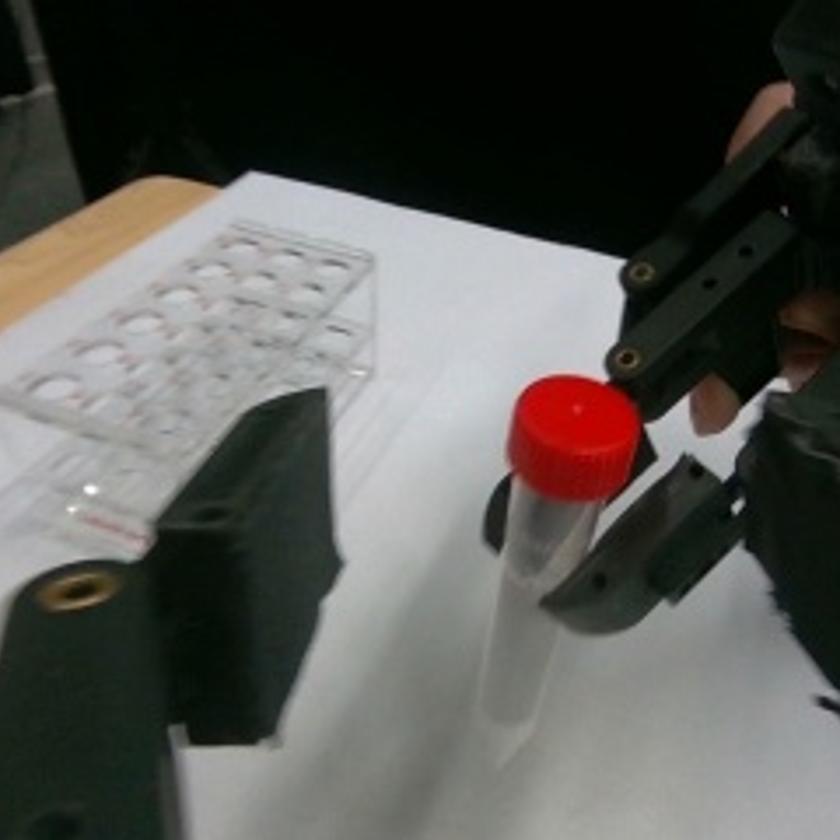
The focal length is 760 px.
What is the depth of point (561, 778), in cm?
25.1
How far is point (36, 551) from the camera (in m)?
0.306
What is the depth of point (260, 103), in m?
1.291
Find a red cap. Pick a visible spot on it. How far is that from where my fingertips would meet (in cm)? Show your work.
Where the fingertips would meet: pixel (537, 471), depth ≈ 11.4 cm
Red cap: pixel (579, 425), depth ≈ 13.3 cm
Ahead = object depth - fingertip depth = 13.3 - 11.4 = 1.9 cm
Right of the fingertips ≈ 0.9 cm
Down from the fingertips ≈ -0.7 cm
Straight-line distance = √(ahead² + right² + down²) = √(1.9² + 0.9² + (-0.7)²) = 2.2 cm
